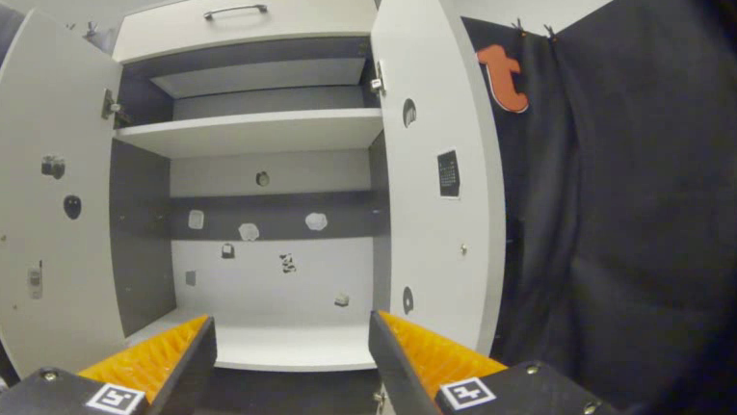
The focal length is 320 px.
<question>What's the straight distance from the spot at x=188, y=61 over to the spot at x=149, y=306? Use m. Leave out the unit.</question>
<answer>0.591</answer>
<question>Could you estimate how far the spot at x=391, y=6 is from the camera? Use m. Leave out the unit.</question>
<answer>0.318</answer>
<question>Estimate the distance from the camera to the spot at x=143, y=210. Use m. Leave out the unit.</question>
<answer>0.501</answer>
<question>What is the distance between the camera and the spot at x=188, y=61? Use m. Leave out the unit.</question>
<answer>0.441</answer>
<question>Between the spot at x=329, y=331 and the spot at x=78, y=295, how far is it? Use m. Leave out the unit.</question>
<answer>0.505</answer>
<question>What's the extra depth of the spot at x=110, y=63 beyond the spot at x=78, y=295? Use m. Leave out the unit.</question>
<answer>0.056</answer>
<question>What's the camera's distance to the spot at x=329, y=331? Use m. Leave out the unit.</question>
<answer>0.630</answer>
